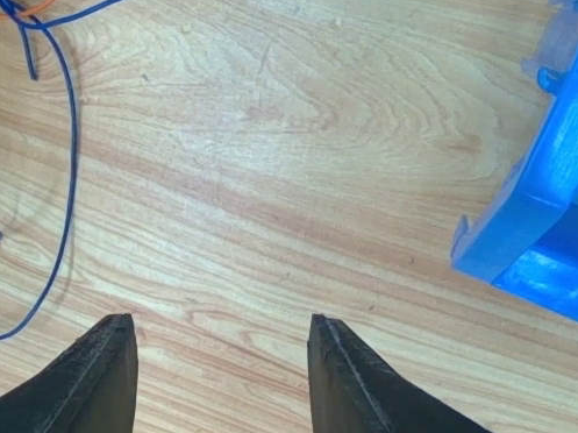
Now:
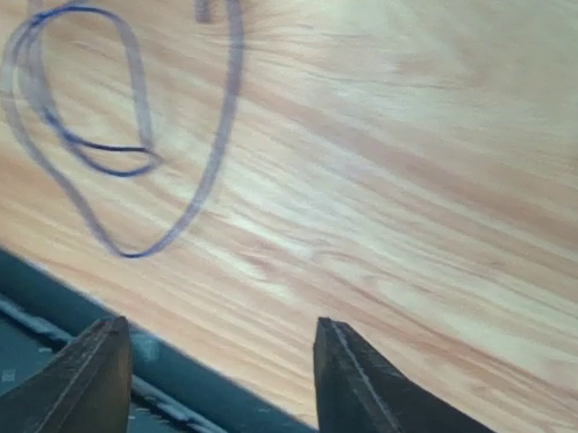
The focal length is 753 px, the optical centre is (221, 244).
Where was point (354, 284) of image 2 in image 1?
[230, 341]
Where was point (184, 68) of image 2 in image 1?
[20, 128]
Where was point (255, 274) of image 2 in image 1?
hidden
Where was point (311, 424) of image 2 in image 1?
out of view
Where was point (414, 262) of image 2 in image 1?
[289, 313]
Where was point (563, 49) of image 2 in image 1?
[410, 86]
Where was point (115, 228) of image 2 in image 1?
out of view
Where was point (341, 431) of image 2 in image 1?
on the gripper
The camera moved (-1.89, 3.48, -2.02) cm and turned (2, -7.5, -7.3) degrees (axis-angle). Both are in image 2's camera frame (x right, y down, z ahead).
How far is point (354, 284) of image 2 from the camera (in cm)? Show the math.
In image 1: (230, 341)
Lens distortion: small
With the camera's turn undone = (230, 341) rotated by (-2, 7.5, 7.3) degrees = (315, 376)
Disparity in y = 376 − 284 = 92 px
Pixels from centre = 376 − 244 = 132 px
Depth = (focal length × move down − pixels from centre × move ahead) / disparity = (753 × 3.48 − 132 × (-2.02)) / 92 = (2620.44 − (-266.64)) / 92 = 2887.08 / 92 = 31.4 cm
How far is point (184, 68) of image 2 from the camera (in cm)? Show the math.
In image 1: (20, 128)
Lens distortion: small
With the camera's turn undone = (20, 128) rotated by (-2, 7.5, 7.3) degrees = (137, 140)
Disparity in y = 140 − 68 = 72 px
Pixels from centre = 140 − 244 = -104 px
Depth = (focal length × move down − pixels from centre × move ahead) / disparity = (753 × 3.48 − (-104) × (-2.02)) / 72 = (2620.44 − 210.08) / 72 = 2410.36 / 72 = 33.5 cm
